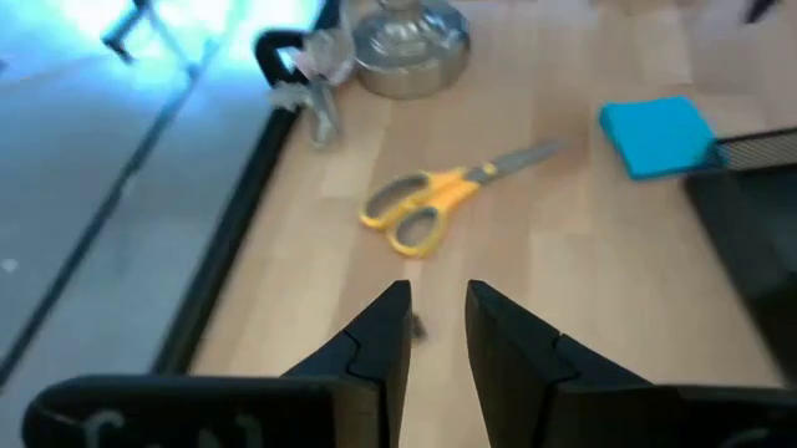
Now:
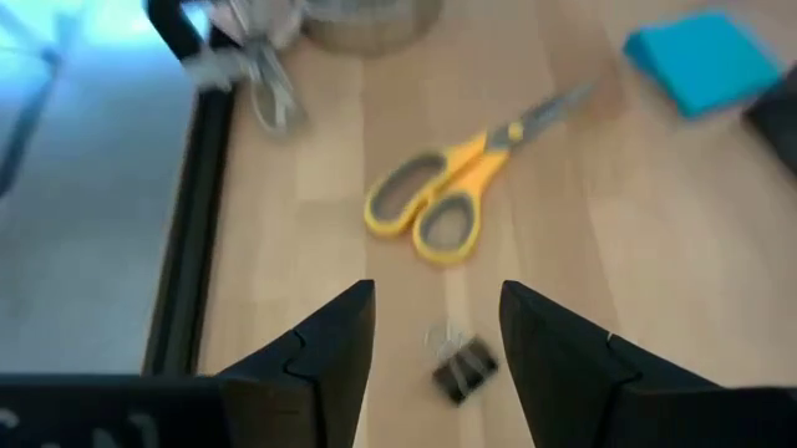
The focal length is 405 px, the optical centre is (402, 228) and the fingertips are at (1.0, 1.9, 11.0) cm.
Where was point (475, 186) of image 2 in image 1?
[444, 204]
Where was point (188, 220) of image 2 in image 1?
[241, 196]
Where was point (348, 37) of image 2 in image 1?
[385, 84]
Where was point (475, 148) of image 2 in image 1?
[452, 177]
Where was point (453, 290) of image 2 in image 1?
[410, 275]
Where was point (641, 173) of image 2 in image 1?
[582, 215]
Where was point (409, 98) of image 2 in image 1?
[418, 134]
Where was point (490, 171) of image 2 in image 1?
[459, 195]
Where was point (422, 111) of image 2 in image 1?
[425, 145]
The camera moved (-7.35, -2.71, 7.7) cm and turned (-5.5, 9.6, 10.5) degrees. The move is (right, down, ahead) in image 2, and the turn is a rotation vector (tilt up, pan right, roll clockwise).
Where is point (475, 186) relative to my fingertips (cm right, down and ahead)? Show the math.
In image 1: (444, 204)
Lens distortion: small
Corrected for the turn = (444, 204) rotated by (5.5, -9.6, -10.5) degrees = (368, 164)
Disparity in x = 368 − 475 = -107 px
Pixels from centre = 368 − 402 = -34 px
Depth = (focal length × move right − pixels from centre × move ahead) / disparity = (405 × (-7.35) − (-34) × 7.7) / (-107) = (-2976.75 − (-261.8)) / (-107) = -2714.95 / (-107) = 25.4 cm
Right of the camera = (x − centre x) × depth / focal length = (475 − 402) × 25.4 / 405 = 4.6 cm
Down from the camera = (y − centre y) × depth / focal length = (186 − 228) × 25.4 / 405 = -2.6 cm
From the fingertips = (right, down, depth) − fingertips = (4.6, -2.6, 25.4) − (1.0, 1.9, 11.0) = (3.6, -4.5, 14.4) cm
If I closed now, would that point be between the fingertips? no
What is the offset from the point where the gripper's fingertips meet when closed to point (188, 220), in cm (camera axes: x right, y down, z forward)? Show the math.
In image 1: (241, 196)
Lens distortion: small
Corrected for the turn = (241, 196) rotated by (5.5, -9.6, -10.5) degrees = (147, 192)
Disparity in x = 147 − 188 = -41 px
Pixels from centre = 147 − 402 = -255 px
Depth = (focal length × move right − pixels from centre × move ahead) / disparity = (405 × (-7.35) − (-255) × 7.7) / (-41) = (-2976.75 − (-1963.5)) / (-41) = -1013.25 / (-41) = 24.7 cm
Right of the camera = (x − centre x) × depth / focal length = (188 − 402) × 24.7 / 405 = -13.1 cm
Down from the camera = (y − centre y) × depth / focal length = (220 − 228) × 24.7 / 405 = -0.5 cm
From the fingertips = (right, down, depth) − fingertips = (-13.1, -0.5, 24.7) − (1.0, 1.9, 11.0) = (-14.1, -2.4, 13.7) cm
If I closed now, would that point be between the fingertips? no
